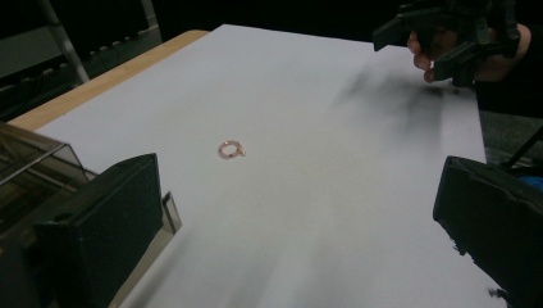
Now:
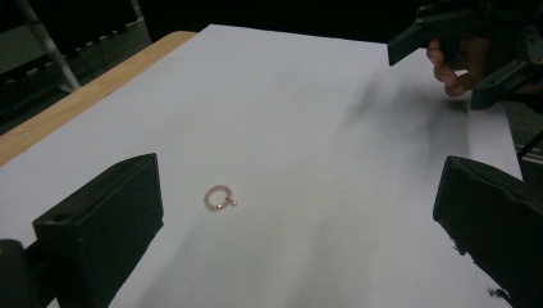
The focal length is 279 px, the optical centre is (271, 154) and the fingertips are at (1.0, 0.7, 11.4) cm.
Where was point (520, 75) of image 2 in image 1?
[470, 52]
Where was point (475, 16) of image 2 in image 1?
[443, 11]
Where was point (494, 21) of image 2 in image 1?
[457, 15]
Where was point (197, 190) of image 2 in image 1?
[212, 144]
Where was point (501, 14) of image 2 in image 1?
[461, 10]
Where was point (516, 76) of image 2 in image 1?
[467, 53]
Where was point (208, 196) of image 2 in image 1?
[222, 148]
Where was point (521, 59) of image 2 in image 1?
[471, 41]
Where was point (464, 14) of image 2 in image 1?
[434, 10]
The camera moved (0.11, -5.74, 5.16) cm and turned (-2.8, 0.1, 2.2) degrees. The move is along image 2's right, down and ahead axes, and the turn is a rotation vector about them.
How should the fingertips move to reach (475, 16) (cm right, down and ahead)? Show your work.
Same point in image 1: (443, 11)
Lens distortion: small
Corrected for the turn = (443, 11) rotated by (2.8, -0.1, -2.2) degrees = (441, -13)
Shift in x = 441 - 475 = -34 px
Pixels from centre = 441 - 271 = 170 px
Depth = (focal length * move right - pixels from centre * move ahead) / shift = (279 * 0.11 - 170 * 5.16) / (-34) = (30.69 - 877.2) / (-34) = -846.51 / (-34) = 24.9 cm
Right of the camera ≈ 18.4 cm
Down from the camera ≈ -12.5 cm
From the fingertips = (right, down, depth) - fingertips = (18.4, -12.5, 24.9) - (1.0, 0.7, 11.4) = (17.4, -13.2, 13.5) cm
Between the fingers? no
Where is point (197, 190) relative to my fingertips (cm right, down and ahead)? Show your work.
Same point in image 1: (212, 144)
Lens distortion: small
Corrected for the turn = (212, 144) rotated by (2.8, -0.1, -2.2) degrees = (211, 133)
Shift in y = 133 - 190 = -57 px
Pixels from centre = 133 - 154 = -21 px
Depth = (focal length * move down - pixels from centre * move ahead) / shift = (279 * (-5.74) - (-21) * 5.16) / (-57) = (-1601.46 - (-108.36)) / (-57) = -1493.1 / (-57) = 26.2 cm
Right of the camera = (x - centre x) * depth / focal length = (197 - 271) * 26.2 / 279 = -6.9 cm
Down from the camera = (y - centre y) * depth / focal length = (190 - 154) * 26.2 / 279 = 3.4 cm
From the fingertips = (right, down, depth) - fingertips = (-6.9, 3.4, 26.2) - (1.0, 0.7, 11.4) = (-7.9, 2.7, 14.8) cm
Between the fingers? no
